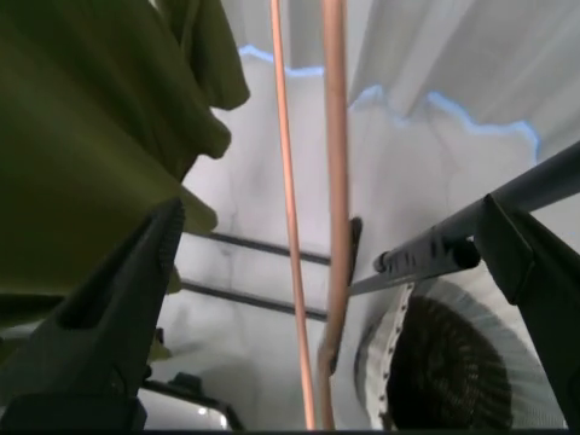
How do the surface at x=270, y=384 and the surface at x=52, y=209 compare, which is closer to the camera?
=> surface at x=52, y=209
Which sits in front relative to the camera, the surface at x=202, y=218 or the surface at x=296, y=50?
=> surface at x=202, y=218
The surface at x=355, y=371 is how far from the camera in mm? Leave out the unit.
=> 967
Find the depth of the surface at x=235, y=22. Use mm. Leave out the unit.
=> 1057
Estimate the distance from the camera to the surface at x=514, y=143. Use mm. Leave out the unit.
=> 1117
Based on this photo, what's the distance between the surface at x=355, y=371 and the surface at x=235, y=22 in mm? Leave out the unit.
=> 969
